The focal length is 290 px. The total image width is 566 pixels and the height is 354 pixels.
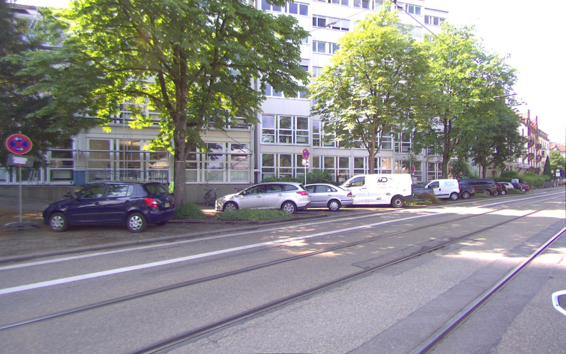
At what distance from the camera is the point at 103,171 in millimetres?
20206

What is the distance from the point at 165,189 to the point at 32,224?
409 centimetres

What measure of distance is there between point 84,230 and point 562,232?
13.6 metres

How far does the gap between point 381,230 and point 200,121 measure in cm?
747

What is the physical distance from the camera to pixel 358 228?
29.0ft

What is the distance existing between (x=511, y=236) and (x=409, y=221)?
305cm

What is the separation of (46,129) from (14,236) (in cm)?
525

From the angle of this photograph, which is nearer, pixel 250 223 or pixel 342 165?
pixel 250 223

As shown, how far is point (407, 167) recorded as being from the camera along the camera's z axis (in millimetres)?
39804

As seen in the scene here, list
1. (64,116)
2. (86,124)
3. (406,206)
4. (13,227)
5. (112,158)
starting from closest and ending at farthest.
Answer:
(13,227) < (64,116) < (86,124) < (406,206) < (112,158)

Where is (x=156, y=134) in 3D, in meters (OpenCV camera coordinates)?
(-8.86, -2.98, 19.96)

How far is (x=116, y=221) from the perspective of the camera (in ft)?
31.6

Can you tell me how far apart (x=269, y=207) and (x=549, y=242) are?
834 centimetres

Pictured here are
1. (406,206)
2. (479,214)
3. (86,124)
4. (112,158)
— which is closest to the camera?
(479,214)

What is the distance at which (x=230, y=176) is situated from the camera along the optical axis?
2136cm

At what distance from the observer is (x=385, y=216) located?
458 inches

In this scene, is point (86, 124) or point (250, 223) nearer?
point (250, 223)

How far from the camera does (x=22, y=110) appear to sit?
9787 mm

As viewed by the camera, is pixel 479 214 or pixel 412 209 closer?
pixel 479 214

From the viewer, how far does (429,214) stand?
12086mm

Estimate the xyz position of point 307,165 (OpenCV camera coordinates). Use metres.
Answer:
(2.15, -1.23, 28.44)

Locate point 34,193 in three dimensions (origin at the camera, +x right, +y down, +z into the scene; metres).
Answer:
(-13.54, 0.73, 15.66)

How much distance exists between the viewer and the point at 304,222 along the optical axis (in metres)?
10.0
